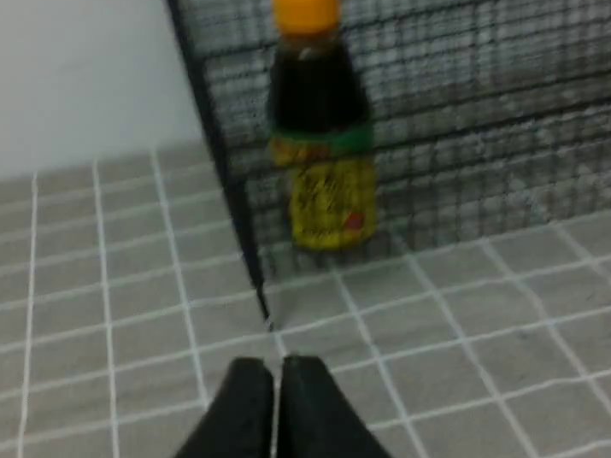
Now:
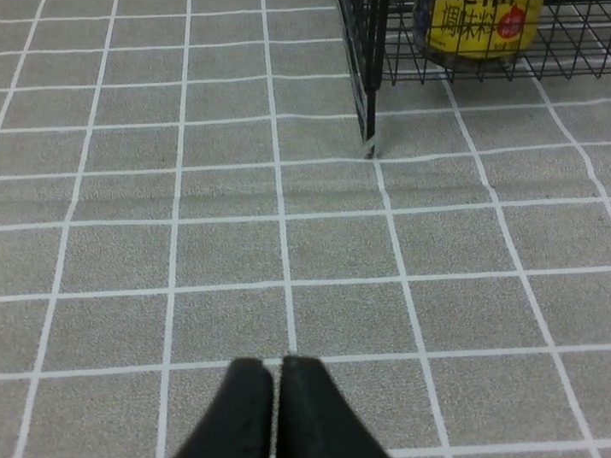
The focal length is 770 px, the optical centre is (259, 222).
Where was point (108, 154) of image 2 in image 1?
[48, 365]
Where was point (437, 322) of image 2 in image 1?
out of view
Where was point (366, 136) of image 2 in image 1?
[264, 314]
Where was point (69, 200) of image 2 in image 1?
[20, 416]
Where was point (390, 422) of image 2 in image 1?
out of view
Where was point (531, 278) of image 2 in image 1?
[414, 422]
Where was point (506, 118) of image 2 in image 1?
[379, 275]
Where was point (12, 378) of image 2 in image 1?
out of view
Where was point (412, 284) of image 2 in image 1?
hidden
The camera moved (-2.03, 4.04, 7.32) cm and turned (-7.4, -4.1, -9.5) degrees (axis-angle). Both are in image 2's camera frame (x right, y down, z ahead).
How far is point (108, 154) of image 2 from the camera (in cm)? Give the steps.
Match in image 1: (48, 365)
Lens distortion: small
Corrected for the turn = (48, 365) rotated by (7.4, 4.1, 9.5) degrees = (96, 232)
Disparity in y = 232 - 154 = 78 px
Pixels from centre = 232 - 222 = 10 px
Depth = (focal length * move down - pixels from centre * move ahead) / disparity = (770 * 4.04 - 10 * 7.32) / 78 = (3110.8 - 73.2) / 78 = 3037.6 / 78 = 38.9 cm
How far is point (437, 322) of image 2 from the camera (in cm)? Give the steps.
Match in image 1: out of view, so can't triangulate
Depth by eye: about 29.8 cm
